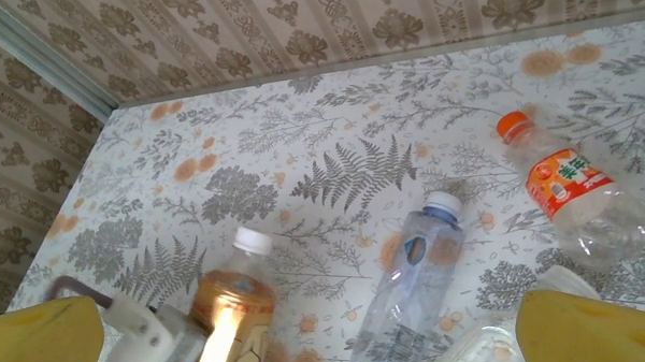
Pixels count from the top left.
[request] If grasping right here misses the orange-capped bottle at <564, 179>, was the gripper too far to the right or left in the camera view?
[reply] Left.
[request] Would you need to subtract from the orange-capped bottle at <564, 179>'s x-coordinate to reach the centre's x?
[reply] Yes.
